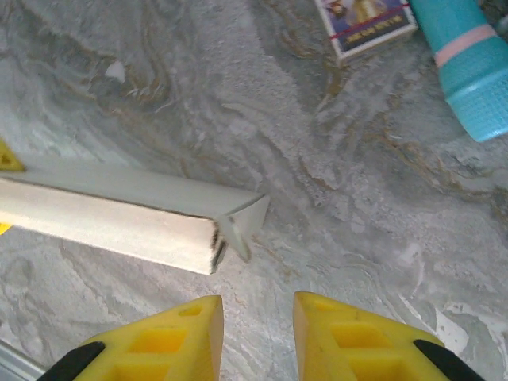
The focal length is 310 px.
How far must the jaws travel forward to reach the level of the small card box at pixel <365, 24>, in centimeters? Around 19.5 cm to go.
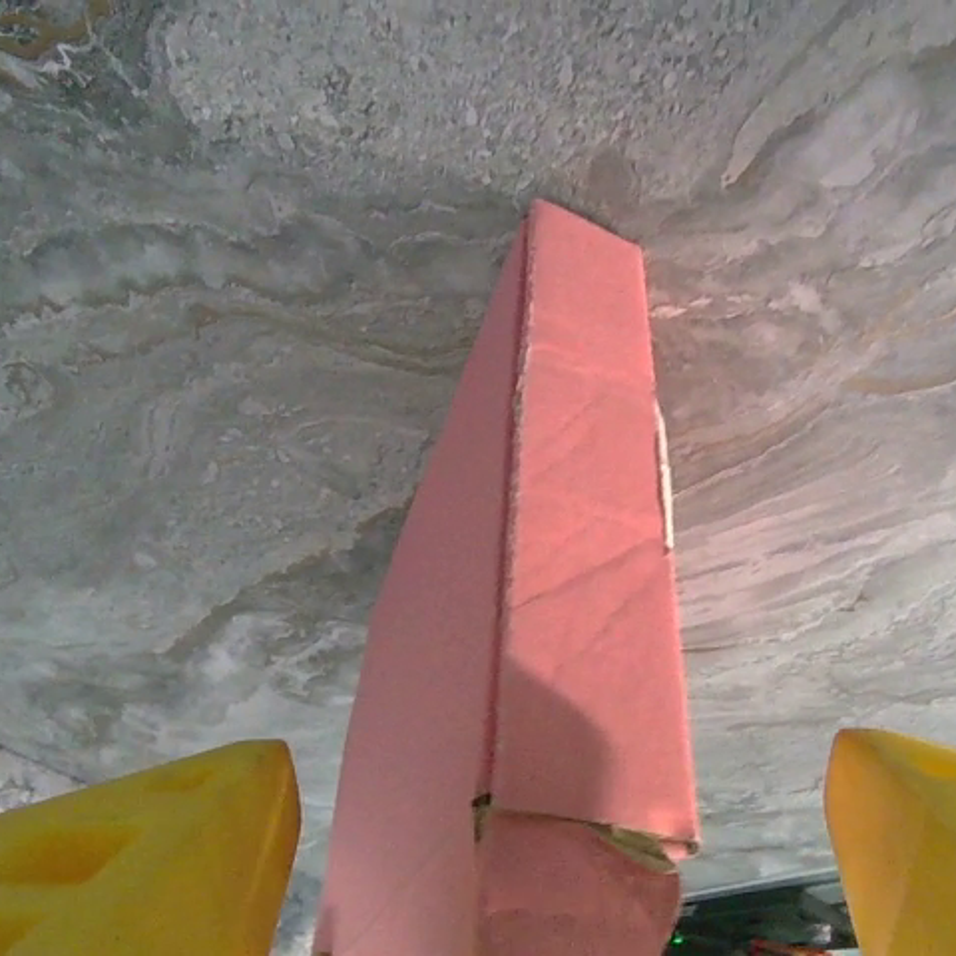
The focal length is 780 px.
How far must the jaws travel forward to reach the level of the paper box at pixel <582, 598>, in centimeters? Around 2.3 cm to go.
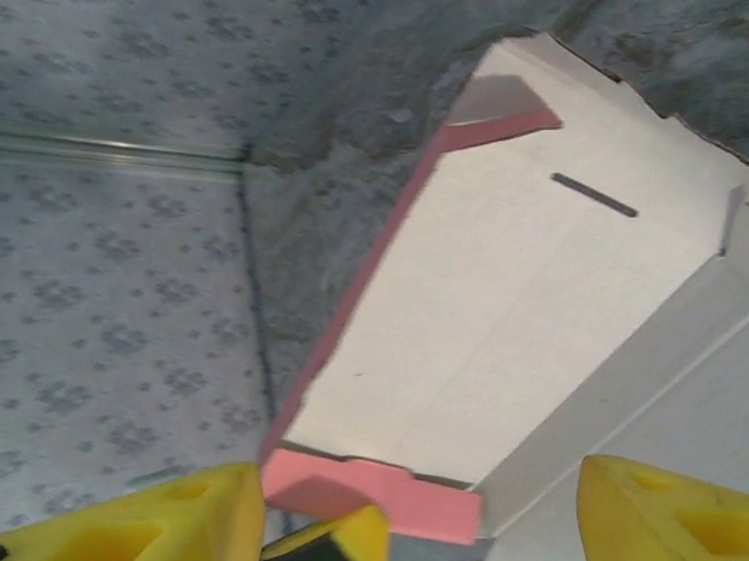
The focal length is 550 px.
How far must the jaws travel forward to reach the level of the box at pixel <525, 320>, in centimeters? Around 13.6 cm to go.
